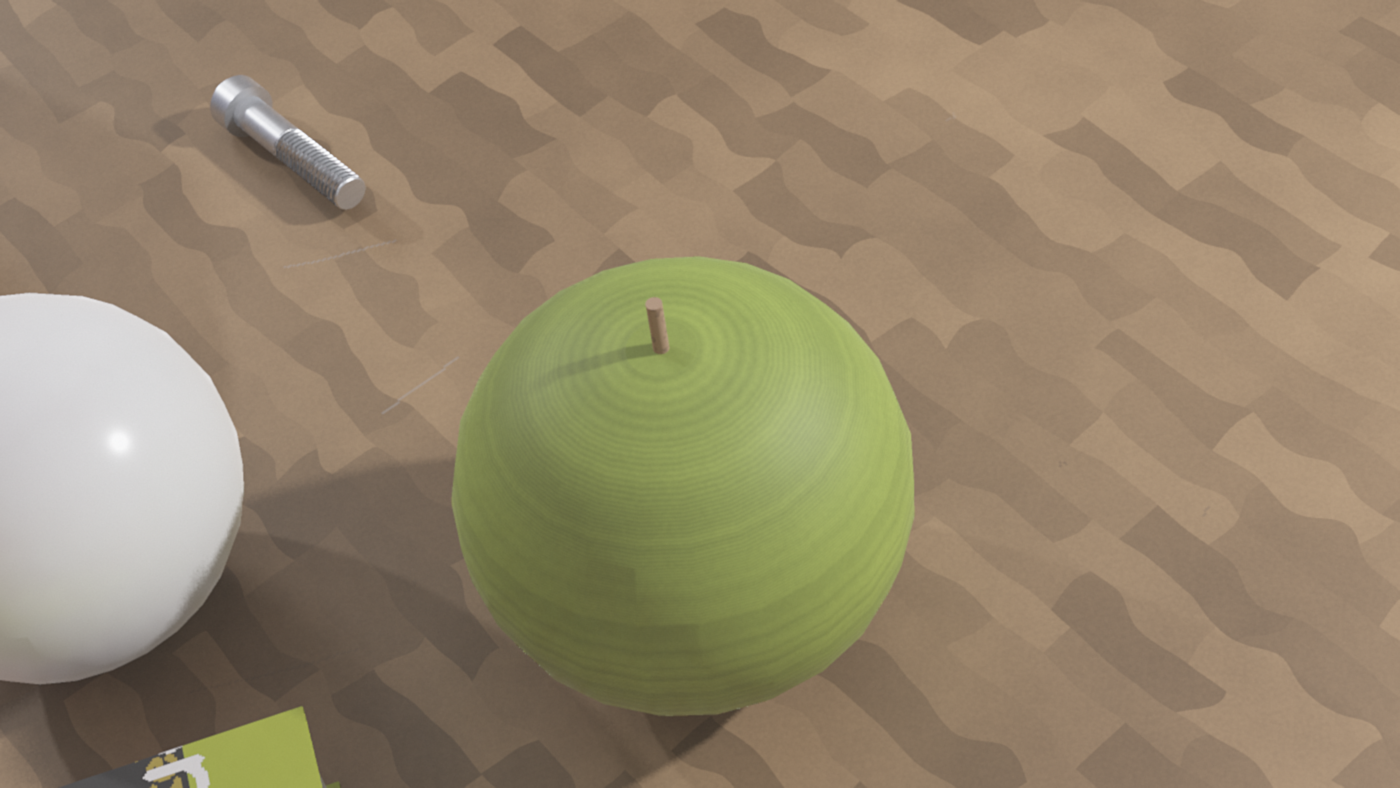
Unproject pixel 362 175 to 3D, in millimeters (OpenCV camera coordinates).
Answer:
(-73, -47, 432)

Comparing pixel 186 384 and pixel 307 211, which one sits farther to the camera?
pixel 307 211

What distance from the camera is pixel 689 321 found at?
305 mm

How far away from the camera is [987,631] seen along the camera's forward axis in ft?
1.14

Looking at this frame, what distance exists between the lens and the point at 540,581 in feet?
0.98

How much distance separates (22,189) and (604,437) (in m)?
0.20

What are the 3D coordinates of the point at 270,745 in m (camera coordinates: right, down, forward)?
(-0.068, 0.055, 0.315)

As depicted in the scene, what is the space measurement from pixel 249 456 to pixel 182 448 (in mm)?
60

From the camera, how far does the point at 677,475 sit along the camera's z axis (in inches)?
11.49

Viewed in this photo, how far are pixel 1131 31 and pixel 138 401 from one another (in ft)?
0.77

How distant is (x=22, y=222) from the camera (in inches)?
17.05

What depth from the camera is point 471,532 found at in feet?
1.02

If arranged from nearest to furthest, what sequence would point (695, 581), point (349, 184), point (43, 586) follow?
point (695, 581) < point (43, 586) < point (349, 184)

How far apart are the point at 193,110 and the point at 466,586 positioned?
151mm

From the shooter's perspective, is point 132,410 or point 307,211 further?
point 307,211

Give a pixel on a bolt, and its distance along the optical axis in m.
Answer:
(283, 139), 0.428 m

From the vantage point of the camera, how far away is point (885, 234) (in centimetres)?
40.7

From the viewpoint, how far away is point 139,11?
1.559ft
